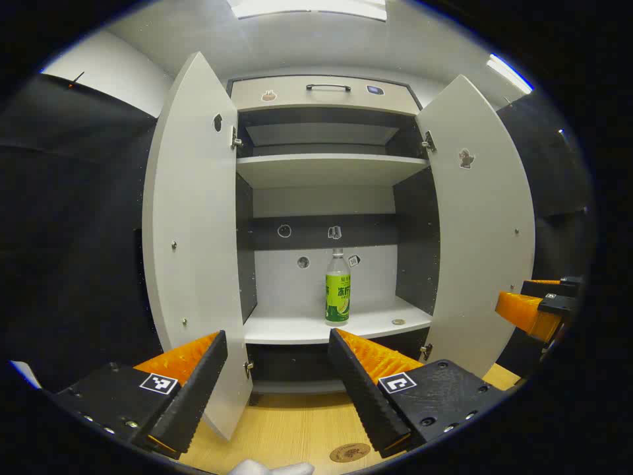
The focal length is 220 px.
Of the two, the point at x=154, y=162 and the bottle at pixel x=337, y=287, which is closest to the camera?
the point at x=154, y=162

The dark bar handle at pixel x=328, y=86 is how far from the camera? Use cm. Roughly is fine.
40 cm

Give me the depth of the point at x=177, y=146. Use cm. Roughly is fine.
17 cm

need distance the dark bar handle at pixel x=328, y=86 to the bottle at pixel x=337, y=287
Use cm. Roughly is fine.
56 cm

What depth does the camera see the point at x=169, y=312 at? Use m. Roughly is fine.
0.15 m

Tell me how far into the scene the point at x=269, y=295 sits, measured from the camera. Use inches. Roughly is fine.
25 in

